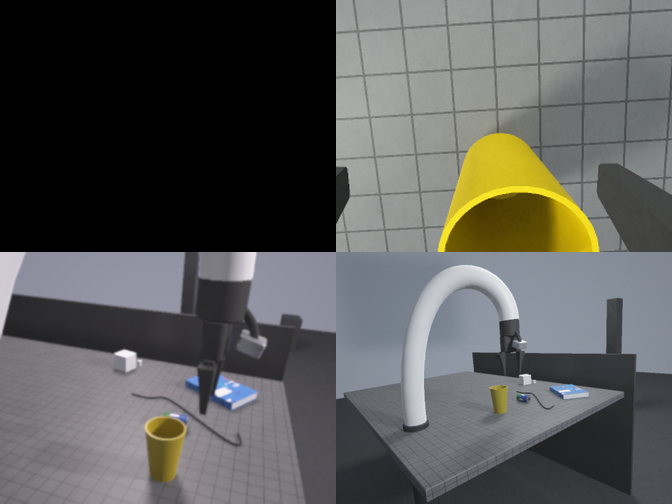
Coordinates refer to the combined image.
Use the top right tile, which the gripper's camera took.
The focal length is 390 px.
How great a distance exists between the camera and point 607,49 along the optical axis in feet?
0.88

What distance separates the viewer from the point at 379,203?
286 millimetres

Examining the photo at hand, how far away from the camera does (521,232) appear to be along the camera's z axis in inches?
9.94

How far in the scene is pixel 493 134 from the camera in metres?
0.28

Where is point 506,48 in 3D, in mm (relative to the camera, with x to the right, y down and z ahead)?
(1, -52, 260)

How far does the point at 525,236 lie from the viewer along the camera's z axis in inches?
9.77

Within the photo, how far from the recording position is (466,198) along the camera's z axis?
0.18 meters

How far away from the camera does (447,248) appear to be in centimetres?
19.4

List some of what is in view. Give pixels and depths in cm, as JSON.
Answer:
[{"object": "cup", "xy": [515, 238], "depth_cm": 25.0}]

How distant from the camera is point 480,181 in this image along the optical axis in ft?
0.63
